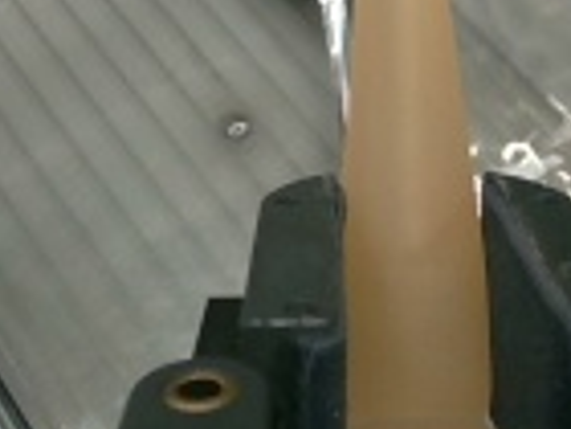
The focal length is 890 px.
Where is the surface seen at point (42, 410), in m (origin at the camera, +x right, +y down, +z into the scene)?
(-0.051, 0.042, 0.194)

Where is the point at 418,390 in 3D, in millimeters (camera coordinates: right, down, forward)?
(12, 16, 81)

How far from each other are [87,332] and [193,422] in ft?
0.463

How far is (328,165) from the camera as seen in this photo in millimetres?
223

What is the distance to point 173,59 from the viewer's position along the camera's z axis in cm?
23.5

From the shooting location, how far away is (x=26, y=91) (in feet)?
0.751

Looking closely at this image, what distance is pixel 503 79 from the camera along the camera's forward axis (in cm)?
23.6

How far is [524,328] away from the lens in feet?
0.251

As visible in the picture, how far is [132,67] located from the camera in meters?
0.234

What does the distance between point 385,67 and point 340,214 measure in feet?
0.051

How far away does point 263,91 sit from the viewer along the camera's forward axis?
0.232 metres

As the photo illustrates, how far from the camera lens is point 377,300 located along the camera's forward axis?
3.26 inches

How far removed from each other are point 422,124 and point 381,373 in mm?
24

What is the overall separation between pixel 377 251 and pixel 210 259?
0.425 ft

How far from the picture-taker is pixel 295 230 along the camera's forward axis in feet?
0.281

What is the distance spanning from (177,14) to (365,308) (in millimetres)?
175

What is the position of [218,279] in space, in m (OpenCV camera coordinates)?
(-0.015, 0.015, 0.208)
